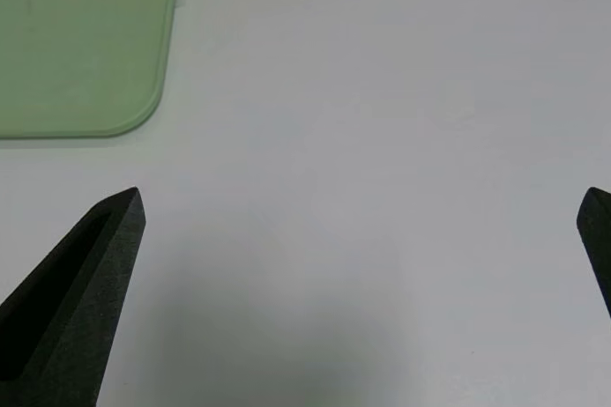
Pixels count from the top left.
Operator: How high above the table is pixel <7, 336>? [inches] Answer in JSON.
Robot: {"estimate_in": 8.7}
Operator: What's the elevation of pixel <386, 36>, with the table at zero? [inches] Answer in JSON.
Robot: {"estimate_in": 0.0}
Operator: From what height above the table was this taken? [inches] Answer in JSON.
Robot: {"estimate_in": 11.9}
